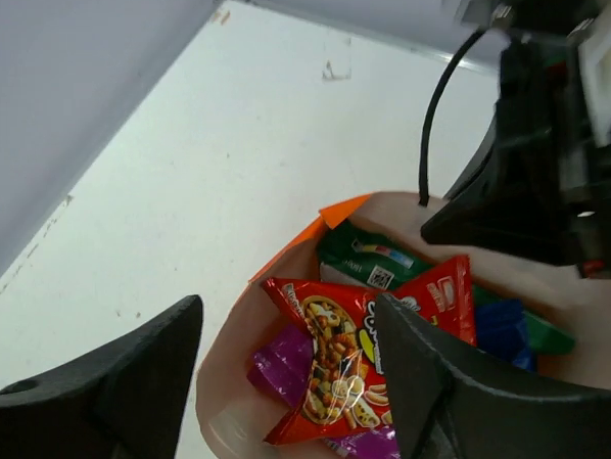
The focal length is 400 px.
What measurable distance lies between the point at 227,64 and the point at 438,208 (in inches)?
21.20

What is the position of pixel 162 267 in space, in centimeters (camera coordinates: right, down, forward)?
(-18.5, 4.9, 51.9)

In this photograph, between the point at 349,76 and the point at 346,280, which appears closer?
the point at 346,280

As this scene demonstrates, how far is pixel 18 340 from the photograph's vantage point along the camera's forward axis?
0.499m

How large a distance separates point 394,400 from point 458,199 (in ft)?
0.390

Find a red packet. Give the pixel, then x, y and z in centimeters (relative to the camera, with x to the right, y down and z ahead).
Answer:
[347,366], at (2.6, 8.4, 24.3)

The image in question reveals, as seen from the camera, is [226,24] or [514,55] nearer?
[514,55]

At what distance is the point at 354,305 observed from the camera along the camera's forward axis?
24.8 centimetres

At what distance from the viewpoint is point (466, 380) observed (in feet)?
0.227

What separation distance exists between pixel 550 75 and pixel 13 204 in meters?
0.636

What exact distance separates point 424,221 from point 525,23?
5.29 inches

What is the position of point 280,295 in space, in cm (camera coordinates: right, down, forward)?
(-1.6, 4.2, 25.0)

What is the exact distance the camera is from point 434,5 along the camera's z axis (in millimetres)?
610

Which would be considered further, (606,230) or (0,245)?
(0,245)

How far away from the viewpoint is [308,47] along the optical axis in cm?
64.8

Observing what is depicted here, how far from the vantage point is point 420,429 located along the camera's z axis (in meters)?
0.092

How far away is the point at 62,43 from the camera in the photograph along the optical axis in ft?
1.718

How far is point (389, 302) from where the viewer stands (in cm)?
13.0
